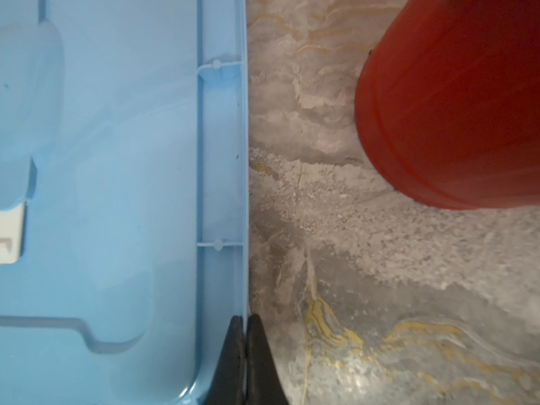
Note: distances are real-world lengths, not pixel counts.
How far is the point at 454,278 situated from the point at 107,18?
8.19 inches

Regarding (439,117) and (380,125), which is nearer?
(439,117)

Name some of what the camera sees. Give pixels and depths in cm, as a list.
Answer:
- red cup (468, 105): 6.3 cm

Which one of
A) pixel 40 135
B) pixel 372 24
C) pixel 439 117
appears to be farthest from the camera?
pixel 372 24

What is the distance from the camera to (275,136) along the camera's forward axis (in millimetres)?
115

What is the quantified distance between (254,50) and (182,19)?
0.04 metres

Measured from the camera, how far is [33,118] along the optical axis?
0.10 metres

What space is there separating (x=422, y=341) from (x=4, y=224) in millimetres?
202

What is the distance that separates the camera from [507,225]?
117 millimetres

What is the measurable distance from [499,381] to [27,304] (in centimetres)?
21.8

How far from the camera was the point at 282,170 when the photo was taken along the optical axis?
11.4 cm

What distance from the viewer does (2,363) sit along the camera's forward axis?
0.302 feet

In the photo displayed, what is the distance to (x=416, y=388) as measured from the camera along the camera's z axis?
4.40 inches

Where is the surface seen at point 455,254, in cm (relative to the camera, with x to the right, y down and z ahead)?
(8.5, 2.2, 11.6)

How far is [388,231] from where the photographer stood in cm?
11.5

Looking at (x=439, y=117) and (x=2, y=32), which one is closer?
(x=439, y=117)

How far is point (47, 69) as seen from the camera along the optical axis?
0.10m

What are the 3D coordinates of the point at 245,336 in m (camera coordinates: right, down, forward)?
(-0.009, 0.046, 0.082)
